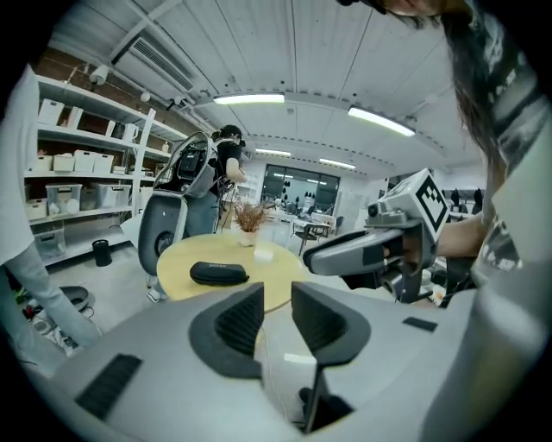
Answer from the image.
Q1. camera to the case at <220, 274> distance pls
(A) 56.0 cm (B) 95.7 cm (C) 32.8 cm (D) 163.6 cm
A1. (C) 32.8 cm

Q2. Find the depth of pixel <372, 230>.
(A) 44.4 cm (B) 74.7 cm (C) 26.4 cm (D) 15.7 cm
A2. (D) 15.7 cm

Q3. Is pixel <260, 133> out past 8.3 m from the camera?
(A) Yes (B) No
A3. (B) No

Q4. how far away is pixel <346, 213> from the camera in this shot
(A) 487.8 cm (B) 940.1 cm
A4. (A) 487.8 cm

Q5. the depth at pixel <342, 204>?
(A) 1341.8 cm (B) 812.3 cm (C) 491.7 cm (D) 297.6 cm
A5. (C) 491.7 cm

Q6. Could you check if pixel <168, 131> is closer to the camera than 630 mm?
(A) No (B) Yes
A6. (A) No

